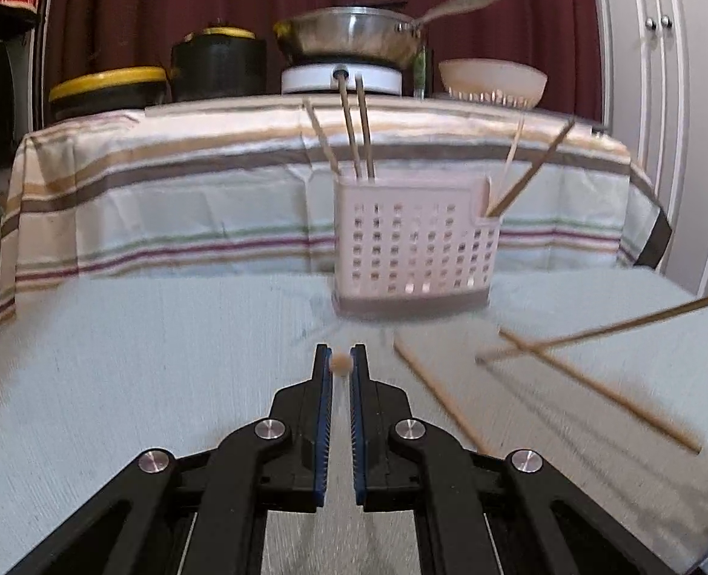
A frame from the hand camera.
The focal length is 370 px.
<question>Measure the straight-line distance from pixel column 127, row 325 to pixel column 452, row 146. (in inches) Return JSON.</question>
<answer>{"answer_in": 20.1}</answer>
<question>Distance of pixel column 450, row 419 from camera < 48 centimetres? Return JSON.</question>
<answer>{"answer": true}</answer>
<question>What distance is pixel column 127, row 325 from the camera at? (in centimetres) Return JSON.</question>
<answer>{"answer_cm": 35.1}</answer>
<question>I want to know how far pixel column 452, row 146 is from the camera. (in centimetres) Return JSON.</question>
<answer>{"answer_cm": 53.5}</answer>
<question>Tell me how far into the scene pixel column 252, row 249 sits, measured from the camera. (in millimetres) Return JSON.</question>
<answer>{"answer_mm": 578}</answer>
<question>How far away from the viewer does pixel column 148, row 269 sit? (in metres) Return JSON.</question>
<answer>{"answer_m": 0.573}</answer>
